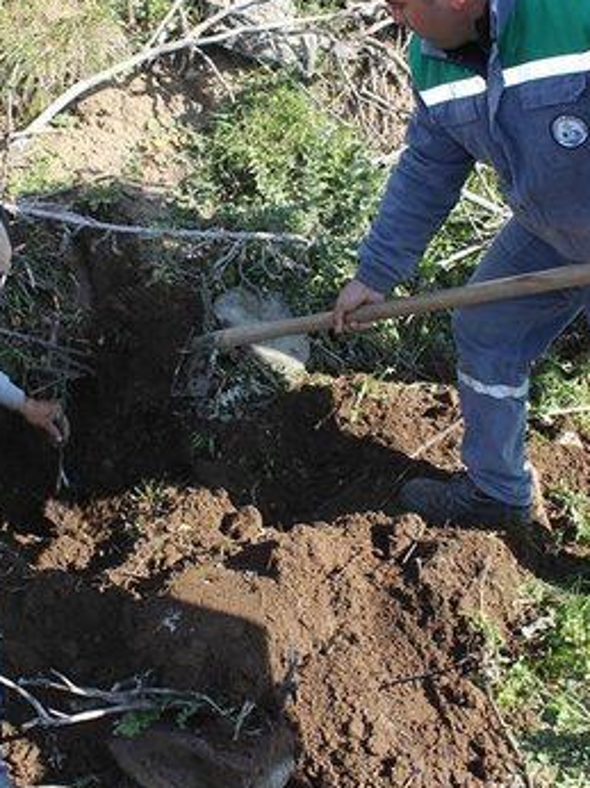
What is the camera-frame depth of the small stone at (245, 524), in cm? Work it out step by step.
Opposite edges: (220, 525), (264, 525)
True size parallel to the image plane ~ 15.5 cm
Apparent size = 264 - 220 = 44 px
Focal length ~ 1270 px
Distance from the camera = focal length * true size / apparent size = 1270 * 15.5 / 44 = 447.4 cm
